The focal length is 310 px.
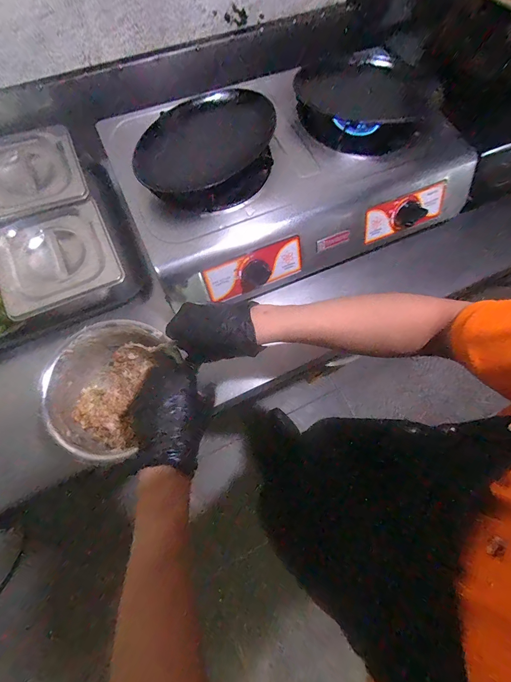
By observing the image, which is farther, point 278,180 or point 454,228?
point 454,228

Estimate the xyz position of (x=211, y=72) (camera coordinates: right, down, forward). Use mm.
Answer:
(-89, -535, 616)

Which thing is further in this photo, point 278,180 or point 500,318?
point 278,180

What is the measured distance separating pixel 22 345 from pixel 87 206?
10.49 inches

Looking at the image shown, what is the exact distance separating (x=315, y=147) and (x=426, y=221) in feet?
0.828

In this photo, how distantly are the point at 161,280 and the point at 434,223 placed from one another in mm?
531

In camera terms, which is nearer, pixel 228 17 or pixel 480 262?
pixel 228 17

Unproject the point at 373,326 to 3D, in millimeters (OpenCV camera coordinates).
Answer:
(134, -17, 356)

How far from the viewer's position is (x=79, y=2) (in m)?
0.476

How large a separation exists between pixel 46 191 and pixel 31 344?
261 mm

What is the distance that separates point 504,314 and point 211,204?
41.0 centimetres

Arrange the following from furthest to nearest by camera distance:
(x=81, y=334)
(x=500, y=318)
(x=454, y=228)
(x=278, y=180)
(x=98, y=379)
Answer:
(x=454, y=228) > (x=278, y=180) > (x=98, y=379) > (x=81, y=334) > (x=500, y=318)

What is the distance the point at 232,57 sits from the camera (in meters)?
0.626

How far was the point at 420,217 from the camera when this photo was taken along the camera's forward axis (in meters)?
0.591

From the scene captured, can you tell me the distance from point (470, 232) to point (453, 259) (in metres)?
0.063

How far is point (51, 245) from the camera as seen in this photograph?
481mm

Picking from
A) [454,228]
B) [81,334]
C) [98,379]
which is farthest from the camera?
[454,228]

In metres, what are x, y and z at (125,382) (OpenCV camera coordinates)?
(-0.198, 0.063, 0.470)

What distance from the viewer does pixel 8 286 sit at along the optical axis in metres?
0.443

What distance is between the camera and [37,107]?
0.526m

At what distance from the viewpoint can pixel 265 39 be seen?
621mm

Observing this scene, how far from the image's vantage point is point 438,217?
23.92 inches

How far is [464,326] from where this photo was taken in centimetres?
32.1
